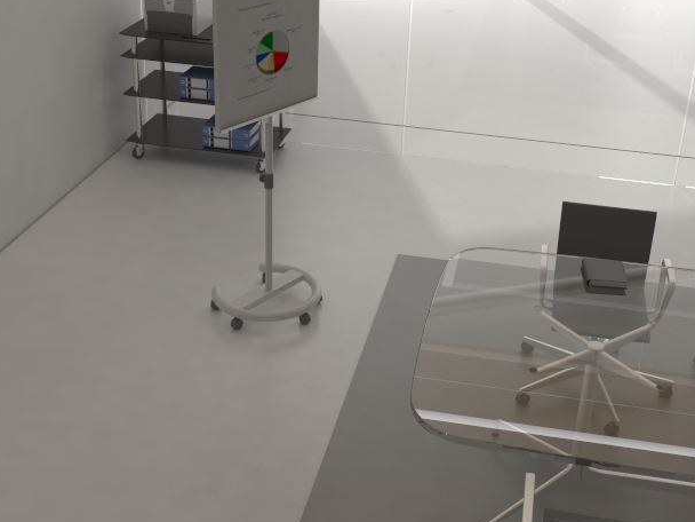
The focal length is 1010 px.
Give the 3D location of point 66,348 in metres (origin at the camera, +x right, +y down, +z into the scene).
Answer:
(-1.29, 0.40, 4.80)

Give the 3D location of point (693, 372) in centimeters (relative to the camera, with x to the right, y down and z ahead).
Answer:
(119, 39, 345)

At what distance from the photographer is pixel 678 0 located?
6224mm

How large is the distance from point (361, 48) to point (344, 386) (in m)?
2.98

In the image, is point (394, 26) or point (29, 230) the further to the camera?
point (394, 26)

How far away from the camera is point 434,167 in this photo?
691 cm

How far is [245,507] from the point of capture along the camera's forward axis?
3877 mm

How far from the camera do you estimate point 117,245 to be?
18.8 feet

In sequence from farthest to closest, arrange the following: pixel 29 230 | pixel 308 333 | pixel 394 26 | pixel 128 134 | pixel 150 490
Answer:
pixel 128 134
pixel 394 26
pixel 29 230
pixel 308 333
pixel 150 490

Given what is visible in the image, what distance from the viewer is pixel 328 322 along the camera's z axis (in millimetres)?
5072

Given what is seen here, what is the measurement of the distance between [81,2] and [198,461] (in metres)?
3.28

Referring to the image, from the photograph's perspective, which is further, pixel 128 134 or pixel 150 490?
pixel 128 134

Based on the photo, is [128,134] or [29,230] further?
[128,134]

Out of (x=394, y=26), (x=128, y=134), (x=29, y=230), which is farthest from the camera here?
(x=128, y=134)

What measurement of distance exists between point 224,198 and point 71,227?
3.08 feet

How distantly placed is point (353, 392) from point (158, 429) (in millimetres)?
857

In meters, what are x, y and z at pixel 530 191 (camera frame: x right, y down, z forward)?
(1.21, -0.45, 6.60)

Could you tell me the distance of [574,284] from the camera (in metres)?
3.98

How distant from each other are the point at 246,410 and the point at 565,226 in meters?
1.63

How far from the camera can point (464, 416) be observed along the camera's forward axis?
3198 mm

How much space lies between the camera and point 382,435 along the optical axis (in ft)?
14.0

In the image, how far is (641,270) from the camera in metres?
4.11

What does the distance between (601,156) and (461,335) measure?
11.7 feet
